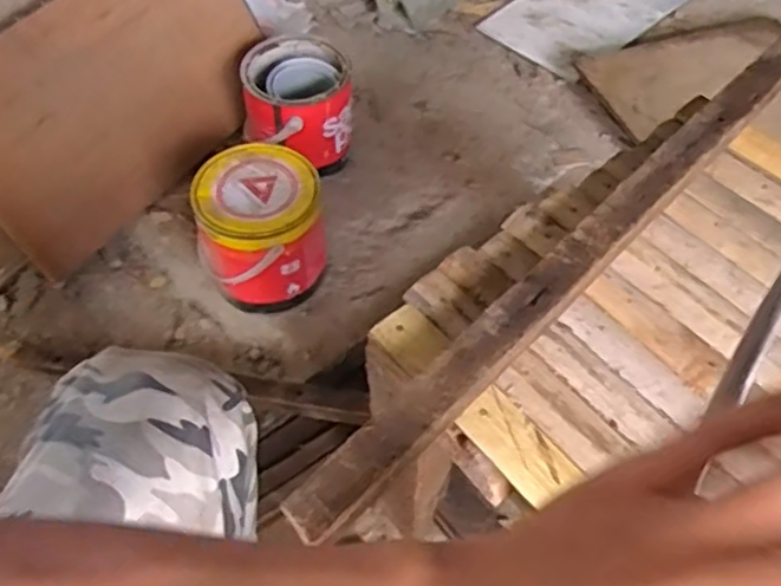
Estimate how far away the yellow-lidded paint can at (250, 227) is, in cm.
96.3
